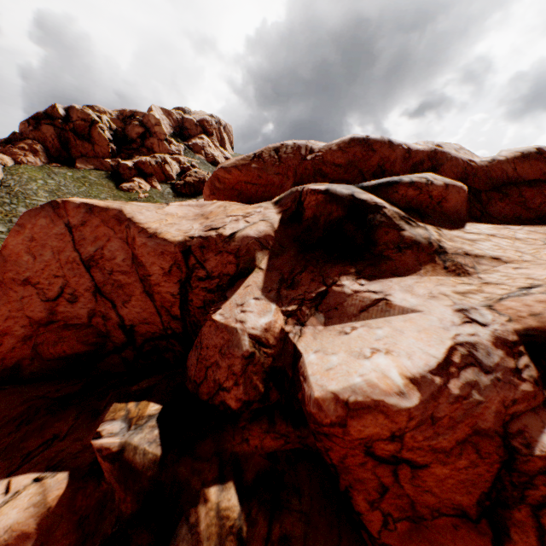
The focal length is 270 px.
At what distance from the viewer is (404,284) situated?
495 inches

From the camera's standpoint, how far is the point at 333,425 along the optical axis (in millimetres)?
7922

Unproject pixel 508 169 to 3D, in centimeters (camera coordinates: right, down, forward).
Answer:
(1698, -746, 1966)

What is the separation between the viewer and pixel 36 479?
10.8 metres

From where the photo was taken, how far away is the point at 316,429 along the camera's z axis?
8.54 metres

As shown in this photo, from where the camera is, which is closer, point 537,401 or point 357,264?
point 537,401

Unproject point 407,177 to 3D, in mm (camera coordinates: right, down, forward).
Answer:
(8659, -6185, 17594)

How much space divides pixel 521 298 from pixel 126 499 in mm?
15573

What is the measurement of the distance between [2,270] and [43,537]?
15088mm

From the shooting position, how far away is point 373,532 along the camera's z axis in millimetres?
8320

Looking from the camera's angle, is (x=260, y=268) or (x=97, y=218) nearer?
(x=260, y=268)

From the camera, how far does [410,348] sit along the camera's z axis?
29.6ft

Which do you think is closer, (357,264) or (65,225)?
(357,264)

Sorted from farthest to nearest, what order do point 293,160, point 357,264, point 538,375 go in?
point 293,160
point 357,264
point 538,375

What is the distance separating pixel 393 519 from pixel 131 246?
57.7ft

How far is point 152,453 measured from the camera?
9.80 metres

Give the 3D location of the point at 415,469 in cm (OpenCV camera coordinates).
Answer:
(417, 577, 801)

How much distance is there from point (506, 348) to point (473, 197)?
14.6 meters

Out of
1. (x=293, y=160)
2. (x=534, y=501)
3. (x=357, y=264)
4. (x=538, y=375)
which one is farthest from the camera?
(x=293, y=160)

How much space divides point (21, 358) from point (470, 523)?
23.7 meters

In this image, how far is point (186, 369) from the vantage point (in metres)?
13.9

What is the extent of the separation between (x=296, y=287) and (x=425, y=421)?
25.7 feet

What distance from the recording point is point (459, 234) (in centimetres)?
1534
